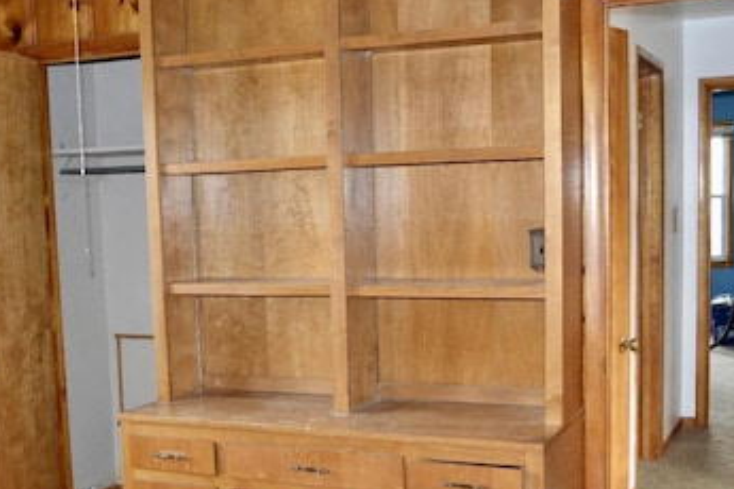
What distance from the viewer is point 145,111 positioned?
3.54 meters

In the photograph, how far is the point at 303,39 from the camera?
11.7ft

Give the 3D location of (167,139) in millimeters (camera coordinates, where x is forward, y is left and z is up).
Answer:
(3569, 680, 356)

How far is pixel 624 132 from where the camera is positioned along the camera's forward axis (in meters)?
3.83

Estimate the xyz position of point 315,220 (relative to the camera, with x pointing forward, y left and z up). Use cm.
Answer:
(359, 18, 8)

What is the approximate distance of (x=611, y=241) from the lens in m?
3.54

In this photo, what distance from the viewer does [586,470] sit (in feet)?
10.7

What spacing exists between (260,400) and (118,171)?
1465 mm

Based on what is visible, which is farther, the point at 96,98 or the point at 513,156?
the point at 96,98

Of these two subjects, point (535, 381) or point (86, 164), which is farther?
point (86, 164)

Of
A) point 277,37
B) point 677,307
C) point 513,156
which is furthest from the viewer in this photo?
point 677,307

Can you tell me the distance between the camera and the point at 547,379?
3.02m

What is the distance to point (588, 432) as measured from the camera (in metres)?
3.25

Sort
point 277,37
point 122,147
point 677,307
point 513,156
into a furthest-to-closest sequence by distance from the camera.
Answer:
point 677,307
point 122,147
point 277,37
point 513,156

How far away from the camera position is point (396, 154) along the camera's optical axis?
3173 millimetres

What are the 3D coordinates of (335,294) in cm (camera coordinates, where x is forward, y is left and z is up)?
(324, 10, -16)

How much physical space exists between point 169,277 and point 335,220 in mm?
701

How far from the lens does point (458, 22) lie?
3.34 m

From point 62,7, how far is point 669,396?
12.2 ft

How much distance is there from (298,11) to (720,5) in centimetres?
277

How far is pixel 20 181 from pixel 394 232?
1.45 metres

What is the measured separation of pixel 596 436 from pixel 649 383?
7.21 feet

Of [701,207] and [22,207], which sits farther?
[701,207]
